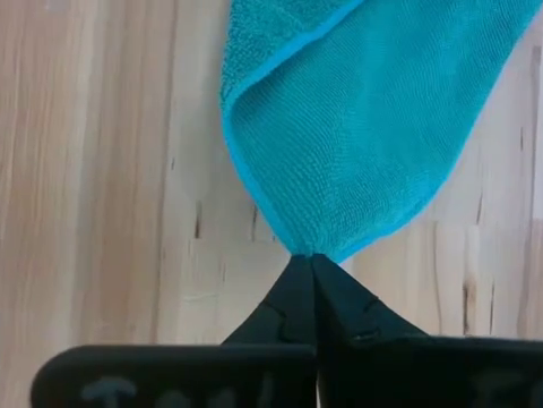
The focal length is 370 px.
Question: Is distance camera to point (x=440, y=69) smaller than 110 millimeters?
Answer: No.

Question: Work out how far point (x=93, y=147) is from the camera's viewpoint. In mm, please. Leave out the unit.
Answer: 153

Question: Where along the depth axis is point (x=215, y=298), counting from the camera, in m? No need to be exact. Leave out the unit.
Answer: 0.17

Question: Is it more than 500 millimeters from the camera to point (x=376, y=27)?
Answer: No.

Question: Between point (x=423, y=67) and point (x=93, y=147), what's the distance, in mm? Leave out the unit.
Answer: 169

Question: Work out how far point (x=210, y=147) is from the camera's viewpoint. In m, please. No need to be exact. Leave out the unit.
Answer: 0.17

